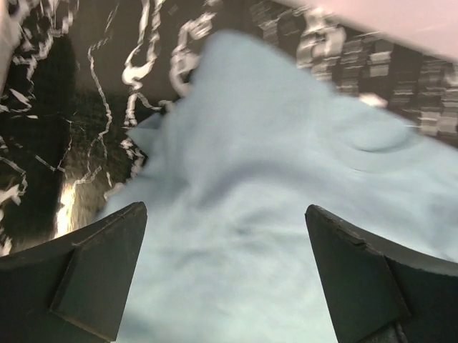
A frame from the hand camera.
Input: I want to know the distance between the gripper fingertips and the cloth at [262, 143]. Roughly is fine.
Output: 14 centimetres.
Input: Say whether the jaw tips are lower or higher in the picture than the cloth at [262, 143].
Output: Lower.
